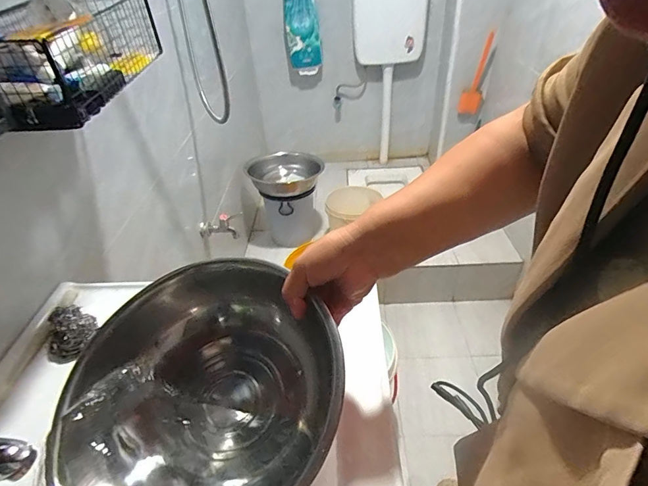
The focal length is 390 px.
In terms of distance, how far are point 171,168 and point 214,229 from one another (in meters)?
0.261

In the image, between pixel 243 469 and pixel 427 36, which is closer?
pixel 243 469

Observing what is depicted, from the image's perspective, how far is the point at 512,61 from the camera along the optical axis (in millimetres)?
1779

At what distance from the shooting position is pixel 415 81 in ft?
7.026

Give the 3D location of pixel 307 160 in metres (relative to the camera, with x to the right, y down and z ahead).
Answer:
(-0.070, -0.362, 1.728)

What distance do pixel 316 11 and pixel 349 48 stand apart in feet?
1.219

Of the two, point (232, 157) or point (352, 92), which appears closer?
point (232, 157)

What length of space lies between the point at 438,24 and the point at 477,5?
0.882 feet

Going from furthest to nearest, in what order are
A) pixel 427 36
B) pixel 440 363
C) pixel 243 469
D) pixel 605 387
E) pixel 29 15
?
pixel 427 36
pixel 440 363
pixel 29 15
pixel 243 469
pixel 605 387

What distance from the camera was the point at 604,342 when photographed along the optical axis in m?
0.170

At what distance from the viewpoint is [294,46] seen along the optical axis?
203.7 cm

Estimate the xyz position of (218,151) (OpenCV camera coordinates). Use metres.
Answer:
(-0.438, -0.382, 1.644)

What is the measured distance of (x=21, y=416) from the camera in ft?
1.448

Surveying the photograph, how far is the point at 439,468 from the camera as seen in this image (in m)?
1.158

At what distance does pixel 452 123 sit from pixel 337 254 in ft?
6.215

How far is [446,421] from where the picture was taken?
4.088ft

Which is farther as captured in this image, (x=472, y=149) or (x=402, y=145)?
(x=402, y=145)

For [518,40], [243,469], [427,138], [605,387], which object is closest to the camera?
[605,387]

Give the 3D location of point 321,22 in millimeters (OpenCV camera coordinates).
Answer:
(-14, -1126, 2013)

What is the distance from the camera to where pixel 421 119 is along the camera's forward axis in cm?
229.3

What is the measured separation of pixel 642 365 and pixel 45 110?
1.709ft

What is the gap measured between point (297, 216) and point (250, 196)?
0.264 meters

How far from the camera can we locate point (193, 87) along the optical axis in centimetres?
123.5
